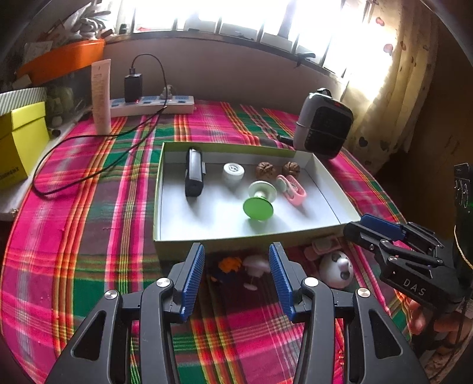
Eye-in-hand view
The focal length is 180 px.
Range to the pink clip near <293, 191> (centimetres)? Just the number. 23.3
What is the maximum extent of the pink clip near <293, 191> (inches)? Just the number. 2.0
